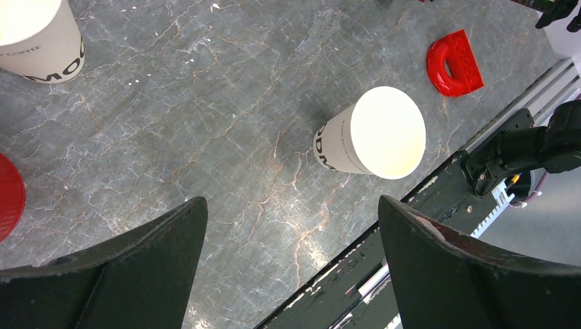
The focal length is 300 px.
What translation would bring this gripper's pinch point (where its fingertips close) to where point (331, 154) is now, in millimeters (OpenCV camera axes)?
(42, -30, 171)

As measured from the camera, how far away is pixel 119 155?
0.955 feet

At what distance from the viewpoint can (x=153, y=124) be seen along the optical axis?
0.304m

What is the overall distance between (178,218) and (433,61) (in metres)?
0.457

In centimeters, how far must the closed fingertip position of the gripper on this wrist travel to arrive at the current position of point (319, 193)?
22.4

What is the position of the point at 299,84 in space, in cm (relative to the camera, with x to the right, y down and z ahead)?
(0.5, -10.1, 37.0)

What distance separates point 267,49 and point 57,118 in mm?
228

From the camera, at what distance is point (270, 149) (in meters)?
0.350

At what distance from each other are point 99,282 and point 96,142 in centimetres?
26.8

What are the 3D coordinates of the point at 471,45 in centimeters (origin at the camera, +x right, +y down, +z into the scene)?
(29.9, -20.3, 49.7)

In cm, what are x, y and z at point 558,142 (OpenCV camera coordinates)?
(35.0, -3.1, 38.9)

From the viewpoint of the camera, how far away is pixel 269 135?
351mm

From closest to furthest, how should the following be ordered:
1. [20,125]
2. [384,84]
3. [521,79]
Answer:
[20,125] → [384,84] → [521,79]

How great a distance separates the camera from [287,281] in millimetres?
347

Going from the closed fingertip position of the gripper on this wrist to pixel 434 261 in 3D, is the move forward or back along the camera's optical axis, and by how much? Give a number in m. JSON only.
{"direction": "back", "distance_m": 0.061}

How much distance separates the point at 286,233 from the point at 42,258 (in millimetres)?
234

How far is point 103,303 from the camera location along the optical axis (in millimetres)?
68

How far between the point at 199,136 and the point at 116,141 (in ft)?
0.257

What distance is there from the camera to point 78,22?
0.935 ft

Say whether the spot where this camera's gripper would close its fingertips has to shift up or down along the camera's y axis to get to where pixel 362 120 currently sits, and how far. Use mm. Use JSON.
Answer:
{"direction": "up", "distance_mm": 59}

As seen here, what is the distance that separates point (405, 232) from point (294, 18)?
1.115ft

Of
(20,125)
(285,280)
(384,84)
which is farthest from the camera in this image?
(384,84)

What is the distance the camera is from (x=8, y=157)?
0.849 ft

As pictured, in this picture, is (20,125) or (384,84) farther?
(384,84)

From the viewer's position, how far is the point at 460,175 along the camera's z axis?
465 mm

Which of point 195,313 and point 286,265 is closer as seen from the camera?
point 195,313

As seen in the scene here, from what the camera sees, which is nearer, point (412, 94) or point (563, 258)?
point (412, 94)
